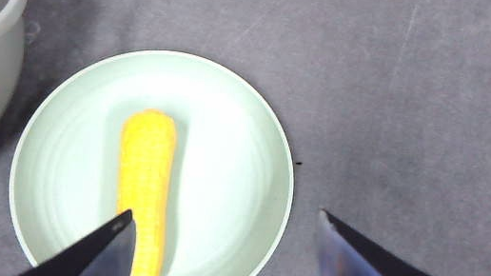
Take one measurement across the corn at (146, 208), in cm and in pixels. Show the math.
Actual size ≈ 3.3 cm
Endpoints: (117, 207), (166, 210)
Apparent size = √((166 - 117)² + (210 - 207)²) = 49 px
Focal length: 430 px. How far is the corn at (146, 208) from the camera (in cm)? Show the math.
Depth = focal length · actual size / apparent size = 430 · 3.3 / 49 = 29.0 cm
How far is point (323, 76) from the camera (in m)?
0.381
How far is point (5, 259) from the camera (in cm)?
30.4
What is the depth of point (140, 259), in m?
0.278
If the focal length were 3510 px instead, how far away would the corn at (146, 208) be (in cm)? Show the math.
Depth = focal length · actual size / apparent size = 3510 · 3.3 / 49 = 236.4 cm
